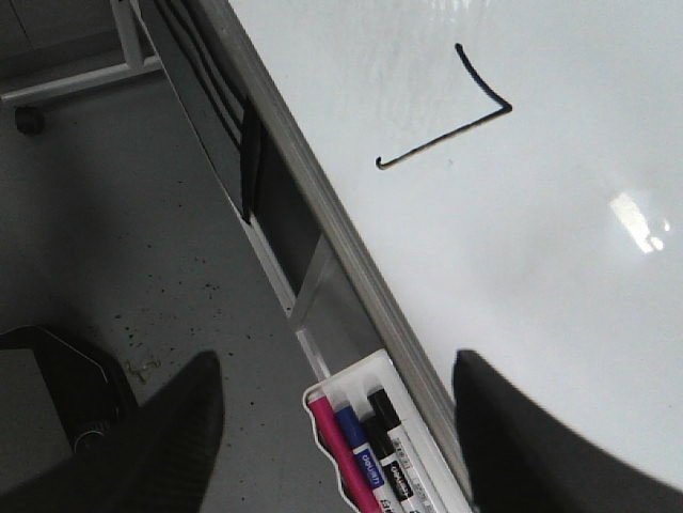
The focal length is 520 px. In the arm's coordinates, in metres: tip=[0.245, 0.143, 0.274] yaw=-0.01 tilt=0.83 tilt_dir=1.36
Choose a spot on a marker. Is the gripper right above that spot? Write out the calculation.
Marker: pixel (347, 419)
Spot straight below the gripper: (240, 490)
Error right in the image ≈ 0.064 m
Error up in the image ≈ 0.034 m
Image right, in the arm's axes = (cos(yaw), sin(yaw)) = (cos(-0.01), sin(-0.01)) = (1.000, -0.010)
Image up, in the arm's axes = (-sin(yaw), cos(yaw)) = (0.010, 1.000)
Move = error right × image right + error up × image up = 0.064 × (1.000, -0.010) + 0.034 × (0.010, 1.000) = (0.064, 0.033) m
Target = tip + move = (0.245, 0.143) + (0.064, 0.033) = (0.309, 0.176) m
Distance to move = √(0.064² + 0.033²) = 0.072 m
Lined up (within 0.02 m)? 0.072 ≥ 0.02, so no
